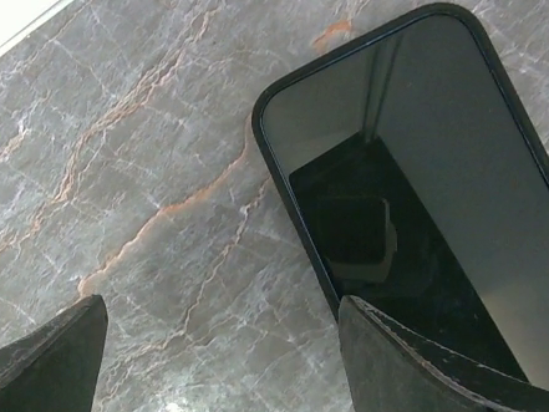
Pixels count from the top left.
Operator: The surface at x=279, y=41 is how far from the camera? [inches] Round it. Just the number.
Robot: 7
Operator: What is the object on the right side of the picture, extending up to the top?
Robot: A smartphone
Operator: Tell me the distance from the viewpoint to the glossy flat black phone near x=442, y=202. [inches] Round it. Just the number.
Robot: 6
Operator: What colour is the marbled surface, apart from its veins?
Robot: Gray
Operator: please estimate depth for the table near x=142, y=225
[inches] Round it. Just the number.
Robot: 7
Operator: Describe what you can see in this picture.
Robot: A black smartphone with a dark, reflective screen lies on a gray marble-patterned surface, with my two dark gripper fingers at the bottom edge.
